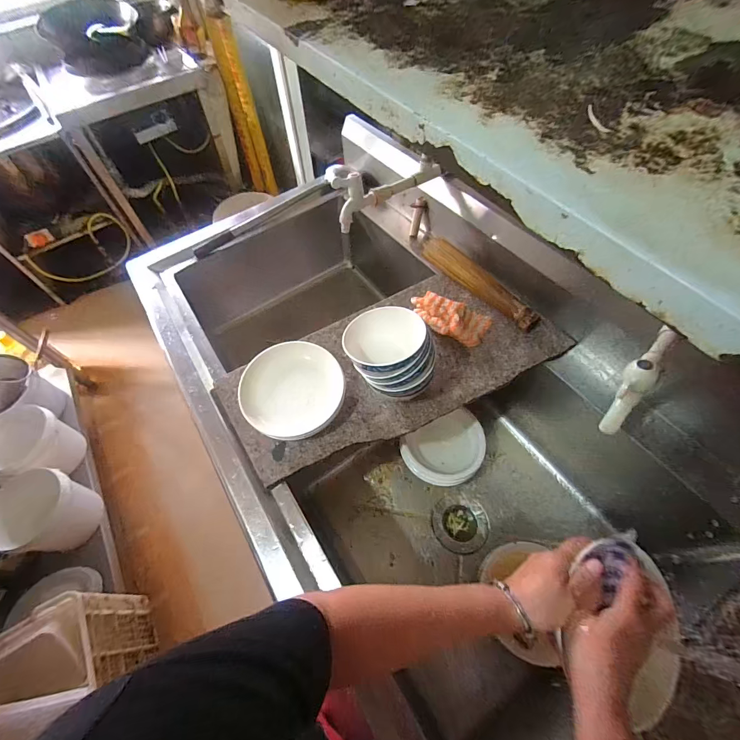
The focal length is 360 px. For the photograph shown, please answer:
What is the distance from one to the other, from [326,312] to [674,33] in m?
0.89

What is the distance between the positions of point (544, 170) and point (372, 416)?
0.45 metres

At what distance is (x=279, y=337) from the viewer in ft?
3.58

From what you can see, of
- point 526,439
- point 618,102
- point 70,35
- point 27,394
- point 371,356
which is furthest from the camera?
point 70,35

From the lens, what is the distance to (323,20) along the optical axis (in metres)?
0.35

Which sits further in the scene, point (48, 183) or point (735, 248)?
point (48, 183)

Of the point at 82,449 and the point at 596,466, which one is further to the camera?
the point at 82,449

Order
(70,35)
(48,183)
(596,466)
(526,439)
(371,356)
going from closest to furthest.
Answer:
(371,356) → (596,466) → (526,439) → (70,35) → (48,183)

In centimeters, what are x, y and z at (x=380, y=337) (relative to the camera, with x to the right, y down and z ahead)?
(1.2, -5.0, 55.2)

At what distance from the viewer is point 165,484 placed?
1.24 meters

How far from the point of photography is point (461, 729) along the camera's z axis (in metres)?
0.60

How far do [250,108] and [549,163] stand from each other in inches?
62.18

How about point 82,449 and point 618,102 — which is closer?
point 618,102

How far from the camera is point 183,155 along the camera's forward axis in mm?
1582

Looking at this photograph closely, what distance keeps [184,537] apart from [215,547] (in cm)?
11.5

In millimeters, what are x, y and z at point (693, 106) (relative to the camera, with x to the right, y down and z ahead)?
(199, -164, 235)

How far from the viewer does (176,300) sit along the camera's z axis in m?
0.78

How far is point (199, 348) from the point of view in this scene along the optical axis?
2.315ft

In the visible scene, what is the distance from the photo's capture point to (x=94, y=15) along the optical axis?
1354 millimetres

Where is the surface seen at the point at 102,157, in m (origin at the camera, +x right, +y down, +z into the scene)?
(-1.080, -0.855, 1.368)

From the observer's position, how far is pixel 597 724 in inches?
12.38

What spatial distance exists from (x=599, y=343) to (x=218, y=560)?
1182 mm

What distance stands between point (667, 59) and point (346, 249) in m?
0.88
